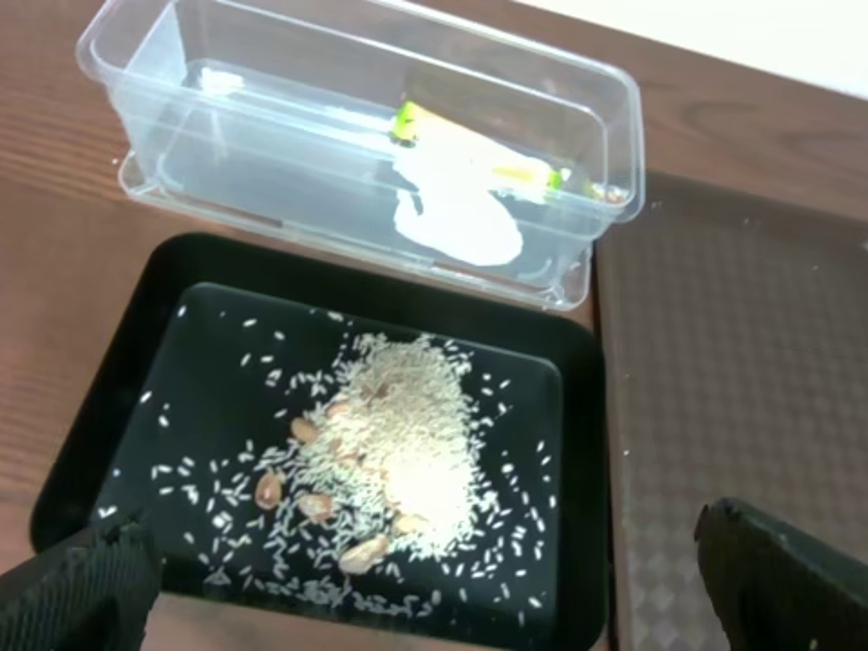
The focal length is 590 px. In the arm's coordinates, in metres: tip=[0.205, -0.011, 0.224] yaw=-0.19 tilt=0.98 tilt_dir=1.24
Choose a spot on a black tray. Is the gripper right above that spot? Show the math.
Black tray: at (216, 283)
Where the gripper would land: (318, 613)
Offset right in the image ~ -0.082 m
Offset up in the image ~ 0.185 m
Image right, in the arm's axes = (cos(yaw), sin(yaw)) = (cos(-0.19), sin(-0.19)) = (0.982, -0.189)
Image up, in the arm's axes = (-sin(yaw), cos(yaw)) = (0.189, 0.982)
Move = offset right * image right + offset up * image up = -0.082 * (0.982, -0.189) + 0.185 * (0.189, 0.982) = (-0.046, 0.197) m
Goal = tip + move = (0.205, -0.011) + (-0.046, 0.197) = (0.159, 0.186) m
Distance to move = sqrt((-0.046)**2 + 0.197**2) = 0.202 m
Lined up (within 0.02 m)? 0.202 >= 0.02, so no
